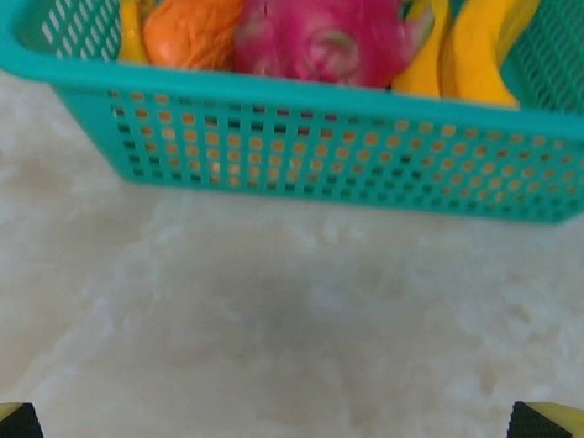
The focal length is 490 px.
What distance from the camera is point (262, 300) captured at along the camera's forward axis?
25.1cm

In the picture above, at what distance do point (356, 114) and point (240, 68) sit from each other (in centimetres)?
12.0

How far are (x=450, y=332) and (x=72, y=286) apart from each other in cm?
19.7

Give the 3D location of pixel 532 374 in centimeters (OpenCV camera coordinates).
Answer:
(12.2, 7.9, 24.5)

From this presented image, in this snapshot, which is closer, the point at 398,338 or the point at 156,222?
the point at 398,338

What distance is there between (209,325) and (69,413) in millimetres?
74

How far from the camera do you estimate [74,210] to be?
27.2cm

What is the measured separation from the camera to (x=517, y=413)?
0.297ft

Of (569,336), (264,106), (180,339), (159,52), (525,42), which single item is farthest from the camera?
(525,42)

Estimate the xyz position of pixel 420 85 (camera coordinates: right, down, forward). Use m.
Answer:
(0.079, -0.082, 0.308)

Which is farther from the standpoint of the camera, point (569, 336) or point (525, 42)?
point (525, 42)

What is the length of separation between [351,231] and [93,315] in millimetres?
149

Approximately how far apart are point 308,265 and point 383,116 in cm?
10.1

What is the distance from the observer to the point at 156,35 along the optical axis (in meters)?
0.286

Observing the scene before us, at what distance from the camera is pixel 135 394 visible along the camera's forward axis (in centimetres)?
21.4

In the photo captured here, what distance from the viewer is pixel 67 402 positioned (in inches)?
8.18

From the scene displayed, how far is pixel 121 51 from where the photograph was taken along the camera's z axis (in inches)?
10.96

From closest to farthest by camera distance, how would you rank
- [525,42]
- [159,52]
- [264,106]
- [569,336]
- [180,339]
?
[264,106]
[180,339]
[569,336]
[159,52]
[525,42]

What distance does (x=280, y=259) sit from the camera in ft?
0.881

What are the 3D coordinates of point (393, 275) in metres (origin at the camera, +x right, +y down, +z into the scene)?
(0.056, 0.032, 0.271)

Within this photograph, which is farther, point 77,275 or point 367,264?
point 367,264

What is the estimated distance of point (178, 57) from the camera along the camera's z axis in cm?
29.0

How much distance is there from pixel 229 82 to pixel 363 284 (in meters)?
0.132
